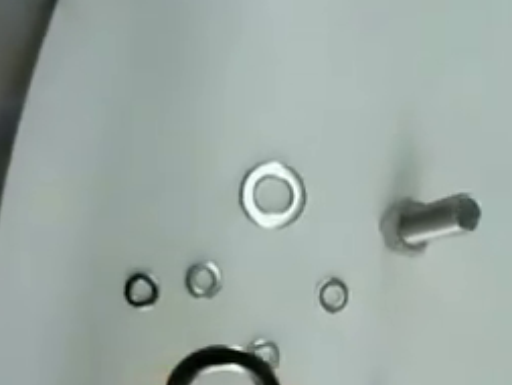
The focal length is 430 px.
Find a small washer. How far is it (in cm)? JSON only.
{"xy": [274, 197], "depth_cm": 23.4}
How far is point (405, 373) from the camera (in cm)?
22.0
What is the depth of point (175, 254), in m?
0.229
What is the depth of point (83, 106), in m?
0.241
